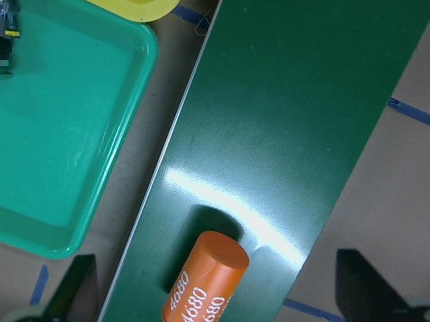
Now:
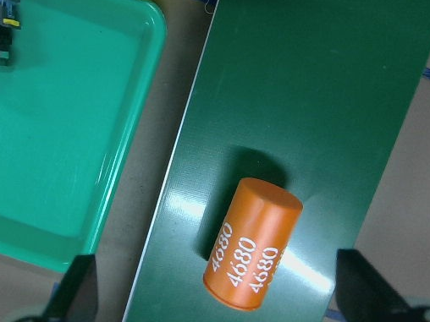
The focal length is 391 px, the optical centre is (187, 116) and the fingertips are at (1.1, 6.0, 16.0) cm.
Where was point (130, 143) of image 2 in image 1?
[120, 149]
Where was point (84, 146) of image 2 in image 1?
[76, 147]
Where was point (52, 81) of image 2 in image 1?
[48, 87]
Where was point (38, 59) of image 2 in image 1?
[36, 65]
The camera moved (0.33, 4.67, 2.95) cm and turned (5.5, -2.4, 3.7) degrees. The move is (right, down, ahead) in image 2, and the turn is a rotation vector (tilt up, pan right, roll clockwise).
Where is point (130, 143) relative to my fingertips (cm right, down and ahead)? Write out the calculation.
In image 1: (120, 149)
Lens distortion: small
Corrected for the turn = (120, 149) rotated by (-5.5, 2.4, -3.7) degrees = (139, 191)
Parallax in y = 191 - 143 = 48 px
Pixels from centre = 191 - 116 = 75 px
Depth = (focal length * move down - pixels from centre * move ahead) / parallax = (391 * 4.67 - 75 * 2.95) / 48 = (1825.97 - 221.25) / 48 = 1604.72 / 48 = 33.4 cm
Right of the camera = (x - centre x) * depth / focal length = (130 - 187) * 33.4 / 391 = -4.9 cm
Down from the camera = (y - centre y) * depth / focal length = (143 - 116) * 33.4 / 391 = 2.3 cm
Offset = (right, down, depth) - fingertips = (-4.9, 2.3, 33.4) - (1.1, 6.0, 16.0) = (-6.0, -3.7, 17.4) cm
Between the fingers? no
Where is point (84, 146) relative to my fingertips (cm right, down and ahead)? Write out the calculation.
In image 1: (76, 147)
Lens distortion: small
Corrected for the turn = (76, 147) rotated by (-5.5, 2.4, -3.7) degrees = (96, 191)
Parallax in y = 191 - 146 = 45 px
Pixels from centre = 191 - 116 = 75 px
Depth = (focal length * move down - pixels from centre * move ahead) / parallax = (391 * 4.67 - 75 * 2.95) / 45 = (1825.97 - 221.25) / 45 = 1604.72 / 45 = 35.7 cm
Right of the camera = (x - centre x) * depth / focal length = (84 - 187) * 35.7 / 391 = -9.4 cm
Down from the camera = (y - centre y) * depth / focal length = (146 - 116) * 35.7 / 391 = 2.7 cm
Offset = (right, down, depth) - fingertips = (-9.4, 2.7, 35.7) - (1.1, 6.0, 16.0) = (-10.5, -3.3, 19.7) cm
Between the fingers? no
